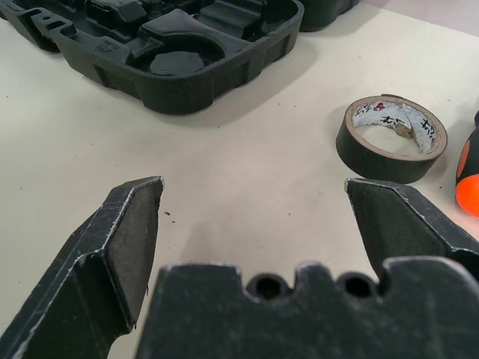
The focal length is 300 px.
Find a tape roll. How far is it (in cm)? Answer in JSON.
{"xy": [394, 112], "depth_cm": 16.7}
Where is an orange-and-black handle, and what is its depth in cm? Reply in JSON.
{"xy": [465, 197], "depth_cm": 13.0}
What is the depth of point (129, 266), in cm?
6.8
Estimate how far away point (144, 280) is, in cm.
7.9
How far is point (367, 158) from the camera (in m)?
0.14
